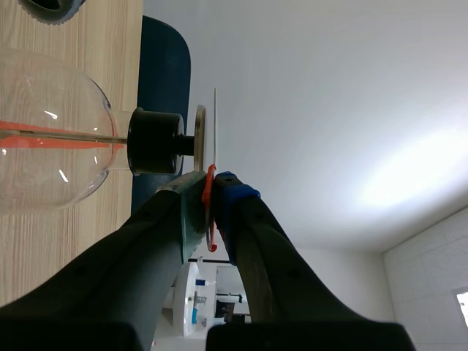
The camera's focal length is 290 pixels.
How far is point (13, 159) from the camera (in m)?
0.131
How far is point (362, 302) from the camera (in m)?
2.419
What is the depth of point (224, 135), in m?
1.362
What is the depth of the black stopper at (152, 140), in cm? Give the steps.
Actual size ≈ 3.6 cm
Opposite edges: (127, 140), (193, 140)
Size in the image = 193 − 127 = 66 px
Depth = focal length × actual size ÷ size in the image = 290 × 3.6 ÷ 66 = 15.8 cm
